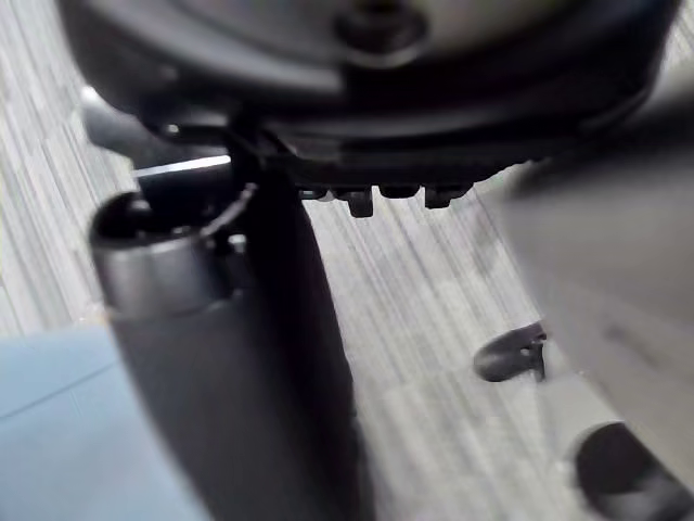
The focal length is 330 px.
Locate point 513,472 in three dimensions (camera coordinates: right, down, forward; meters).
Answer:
(0.290, 0.373, 0.600)

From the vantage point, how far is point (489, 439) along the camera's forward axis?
1.977ft

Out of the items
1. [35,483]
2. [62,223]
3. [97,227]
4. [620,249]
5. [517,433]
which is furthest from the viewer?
[62,223]

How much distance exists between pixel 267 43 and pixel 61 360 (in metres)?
0.686

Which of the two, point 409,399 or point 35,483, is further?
point 409,399

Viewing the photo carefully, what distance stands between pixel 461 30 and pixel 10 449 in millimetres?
634

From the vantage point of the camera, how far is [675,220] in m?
0.096

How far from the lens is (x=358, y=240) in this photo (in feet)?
2.109

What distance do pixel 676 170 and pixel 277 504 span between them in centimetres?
12.4

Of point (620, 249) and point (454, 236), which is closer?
point (620, 249)

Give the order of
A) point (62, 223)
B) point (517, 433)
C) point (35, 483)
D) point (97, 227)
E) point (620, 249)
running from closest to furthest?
point (97, 227) < point (620, 249) < point (35, 483) < point (517, 433) < point (62, 223)

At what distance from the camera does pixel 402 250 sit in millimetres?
620

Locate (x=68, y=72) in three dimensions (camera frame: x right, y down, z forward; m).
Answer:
(-0.700, -0.480, 0.798)

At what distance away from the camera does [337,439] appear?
0.221 ft

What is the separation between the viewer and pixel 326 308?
67mm

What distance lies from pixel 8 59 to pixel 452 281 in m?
1.292

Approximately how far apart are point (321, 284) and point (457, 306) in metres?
0.577

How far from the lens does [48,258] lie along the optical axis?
798 mm

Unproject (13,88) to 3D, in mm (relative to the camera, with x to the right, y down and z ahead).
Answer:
(-924, -487, 868)

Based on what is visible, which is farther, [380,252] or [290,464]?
[380,252]

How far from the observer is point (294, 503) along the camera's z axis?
6.5 cm

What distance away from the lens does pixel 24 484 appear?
0.401 meters

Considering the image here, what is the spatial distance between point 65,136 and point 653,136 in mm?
1151
